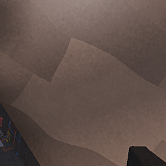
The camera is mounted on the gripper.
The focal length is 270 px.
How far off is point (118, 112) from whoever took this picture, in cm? The z-distance from the camera to point (118, 112) is 24.8 cm.
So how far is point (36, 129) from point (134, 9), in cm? As the crow flies, point (36, 129) to point (134, 9) is 12.6 cm.
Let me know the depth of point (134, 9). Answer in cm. Along the camera's viewing axis, point (134, 9) is 22.4 cm out.
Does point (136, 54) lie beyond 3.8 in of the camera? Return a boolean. true
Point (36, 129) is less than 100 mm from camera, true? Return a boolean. false
